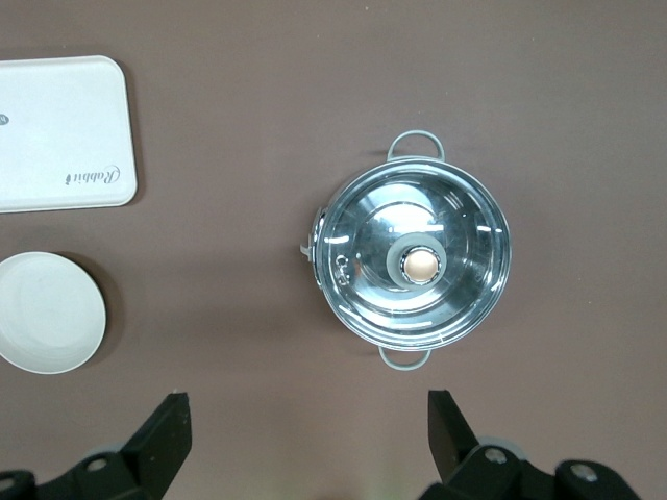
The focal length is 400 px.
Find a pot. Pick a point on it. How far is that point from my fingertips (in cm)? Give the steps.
Where the fingertips would meet: pixel (309, 398), depth ≈ 16.4 cm
Pot: pixel (409, 249), depth ≈ 46.2 cm
Ahead = object depth − fingertip depth = 46.2 − 16.4 = 29.8 cm
Right of the fingertips ≈ 9.4 cm
Down from the fingertips ≈ -6.2 cm
Total distance = √(ahead² + right² + down²) = √(29.8² + 9.4² + (-6.2)²) = 31.9 cm
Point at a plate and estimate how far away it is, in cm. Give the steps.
Location: (52, 304)
Opposite edges: (53, 254), (53, 373)
Apparent size = 373 − 254 = 119 px
Physical size ≈ 19.2 cm
Distance = focal length × physical size ÷ apparent size = 400 × 19.2 ÷ 119 = 64.5 cm
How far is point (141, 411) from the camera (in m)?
0.670
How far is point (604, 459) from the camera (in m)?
0.667
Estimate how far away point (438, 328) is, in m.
0.555
